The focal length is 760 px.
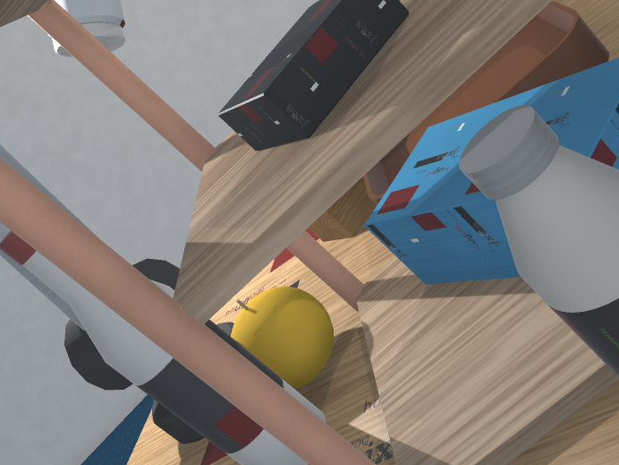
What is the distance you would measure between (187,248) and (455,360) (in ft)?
0.53

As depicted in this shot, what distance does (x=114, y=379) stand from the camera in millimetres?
631

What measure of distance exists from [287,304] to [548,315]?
0.20 meters

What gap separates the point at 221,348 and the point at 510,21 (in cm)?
17.3

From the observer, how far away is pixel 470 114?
48.1 centimetres

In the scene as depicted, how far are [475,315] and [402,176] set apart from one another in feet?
0.35

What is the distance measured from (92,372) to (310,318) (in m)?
0.21

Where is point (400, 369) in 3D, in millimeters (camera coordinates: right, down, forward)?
(55, 83, 460)

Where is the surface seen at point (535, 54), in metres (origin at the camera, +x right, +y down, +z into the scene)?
(0.196, -0.155, 0.657)

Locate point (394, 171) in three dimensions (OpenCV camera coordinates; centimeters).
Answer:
(8.0, -5.8, 71.7)

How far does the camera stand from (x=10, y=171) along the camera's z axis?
0.29 metres

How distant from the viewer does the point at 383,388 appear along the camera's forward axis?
460mm

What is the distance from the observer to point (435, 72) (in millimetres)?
283

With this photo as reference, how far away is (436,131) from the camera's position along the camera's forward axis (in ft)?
1.66

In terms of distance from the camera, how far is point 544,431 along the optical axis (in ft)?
1.15

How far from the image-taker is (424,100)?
0.943ft

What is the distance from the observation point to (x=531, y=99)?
1.405 ft

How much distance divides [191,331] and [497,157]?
0.482ft
